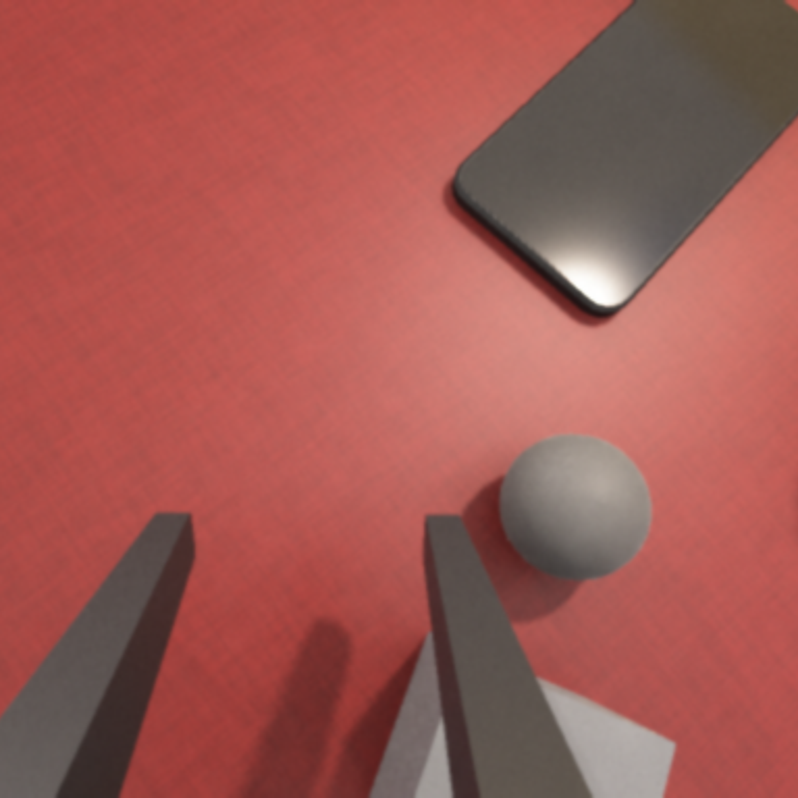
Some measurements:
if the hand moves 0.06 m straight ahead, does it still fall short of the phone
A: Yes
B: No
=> A
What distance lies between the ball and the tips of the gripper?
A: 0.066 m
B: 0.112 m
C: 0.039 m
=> A
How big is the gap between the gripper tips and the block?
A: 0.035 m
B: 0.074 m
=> B
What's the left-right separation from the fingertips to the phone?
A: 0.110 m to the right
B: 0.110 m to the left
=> A
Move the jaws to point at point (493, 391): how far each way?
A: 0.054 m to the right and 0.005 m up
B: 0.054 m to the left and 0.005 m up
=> A
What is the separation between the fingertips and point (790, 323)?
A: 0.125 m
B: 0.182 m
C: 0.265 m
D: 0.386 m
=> B
